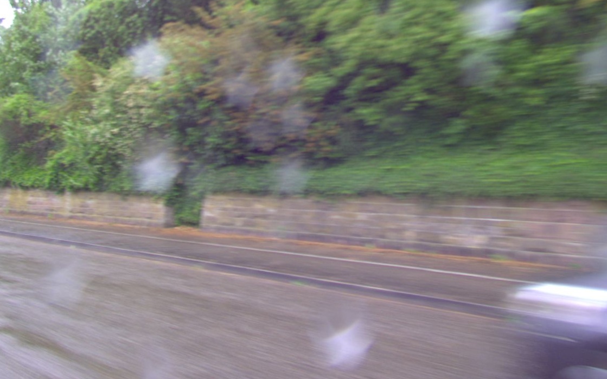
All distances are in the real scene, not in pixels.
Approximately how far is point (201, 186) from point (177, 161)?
0.89 m

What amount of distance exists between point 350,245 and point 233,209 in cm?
338

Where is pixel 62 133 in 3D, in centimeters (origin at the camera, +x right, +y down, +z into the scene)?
(-830, -189, 1830)

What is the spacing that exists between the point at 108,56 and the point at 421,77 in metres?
15.7

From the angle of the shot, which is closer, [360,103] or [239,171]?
[360,103]

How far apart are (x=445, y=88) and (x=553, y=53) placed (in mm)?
1863

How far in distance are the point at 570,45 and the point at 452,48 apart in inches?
80.5

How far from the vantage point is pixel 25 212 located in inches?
771

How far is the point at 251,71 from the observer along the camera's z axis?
10.6 meters

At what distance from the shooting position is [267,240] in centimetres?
1169

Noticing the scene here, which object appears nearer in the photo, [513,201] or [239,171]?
[513,201]

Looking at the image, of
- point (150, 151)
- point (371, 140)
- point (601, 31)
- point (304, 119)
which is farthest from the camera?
point (150, 151)

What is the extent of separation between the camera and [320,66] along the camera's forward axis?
11135mm

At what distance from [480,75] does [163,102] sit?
27.5ft

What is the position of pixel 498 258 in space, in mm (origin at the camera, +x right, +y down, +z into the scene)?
(3100, 1068, 8788)

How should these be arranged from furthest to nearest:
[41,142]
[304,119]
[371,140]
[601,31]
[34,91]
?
[34,91]
[41,142]
[304,119]
[371,140]
[601,31]

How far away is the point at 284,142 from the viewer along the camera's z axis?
11470 mm

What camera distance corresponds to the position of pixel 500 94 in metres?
9.48

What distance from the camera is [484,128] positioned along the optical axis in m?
9.52

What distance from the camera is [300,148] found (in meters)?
11.5

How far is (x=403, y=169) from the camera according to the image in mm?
10013

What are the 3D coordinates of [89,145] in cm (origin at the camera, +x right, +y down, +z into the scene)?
(-622, -125, 1554)
